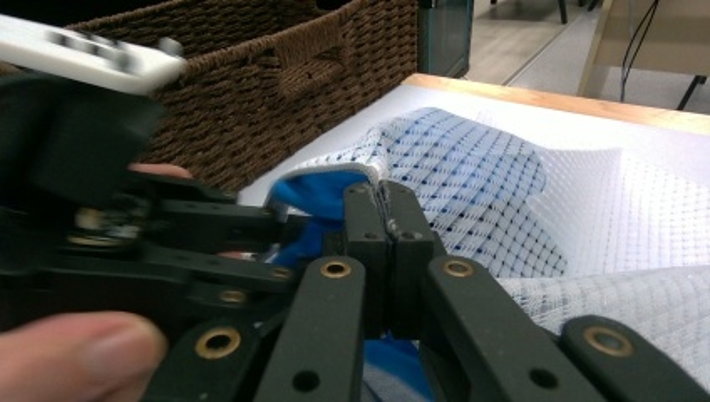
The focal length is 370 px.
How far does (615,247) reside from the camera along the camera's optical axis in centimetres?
22.8

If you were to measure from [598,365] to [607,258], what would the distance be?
0.194 meters

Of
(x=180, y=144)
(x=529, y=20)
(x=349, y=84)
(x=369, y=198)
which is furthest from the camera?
(x=529, y=20)

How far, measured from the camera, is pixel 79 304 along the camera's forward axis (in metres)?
0.080

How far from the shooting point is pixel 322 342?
0.218 ft

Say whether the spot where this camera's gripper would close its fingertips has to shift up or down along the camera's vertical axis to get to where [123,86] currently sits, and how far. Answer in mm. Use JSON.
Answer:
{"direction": "up", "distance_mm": 30}

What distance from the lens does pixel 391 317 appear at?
0.103m

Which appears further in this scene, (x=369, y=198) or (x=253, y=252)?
(x=253, y=252)

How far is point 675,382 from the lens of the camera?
60 mm

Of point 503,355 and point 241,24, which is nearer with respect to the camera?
point 503,355

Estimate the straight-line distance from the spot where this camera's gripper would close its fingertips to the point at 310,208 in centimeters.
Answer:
5.4

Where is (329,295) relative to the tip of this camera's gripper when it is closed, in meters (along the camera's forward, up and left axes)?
(-0.033, -0.014, 0.014)

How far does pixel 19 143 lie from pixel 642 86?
216.8cm

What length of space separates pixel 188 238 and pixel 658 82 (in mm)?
2186

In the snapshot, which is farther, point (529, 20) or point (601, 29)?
point (529, 20)

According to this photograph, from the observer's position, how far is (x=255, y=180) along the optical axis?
33.1cm

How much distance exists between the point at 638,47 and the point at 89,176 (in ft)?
4.975

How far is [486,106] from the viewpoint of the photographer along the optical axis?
39.1 centimetres

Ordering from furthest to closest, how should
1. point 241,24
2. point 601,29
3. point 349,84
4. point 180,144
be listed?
1. point 601,29
2. point 241,24
3. point 349,84
4. point 180,144

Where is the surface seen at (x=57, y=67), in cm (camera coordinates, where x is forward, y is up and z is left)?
(6.9, 2.6, 5.7)

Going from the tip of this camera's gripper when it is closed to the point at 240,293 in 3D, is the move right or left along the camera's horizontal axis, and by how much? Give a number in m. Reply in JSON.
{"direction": "left", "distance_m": 0.038}

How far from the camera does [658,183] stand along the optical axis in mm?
266

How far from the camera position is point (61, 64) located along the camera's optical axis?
0.069m

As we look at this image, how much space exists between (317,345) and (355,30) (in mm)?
360

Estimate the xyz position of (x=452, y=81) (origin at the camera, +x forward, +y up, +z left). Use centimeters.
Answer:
(46.8, 15.4, -12.7)

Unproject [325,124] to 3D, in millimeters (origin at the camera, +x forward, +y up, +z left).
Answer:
(379, 79, 30)

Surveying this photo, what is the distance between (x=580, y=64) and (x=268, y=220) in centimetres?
222.4
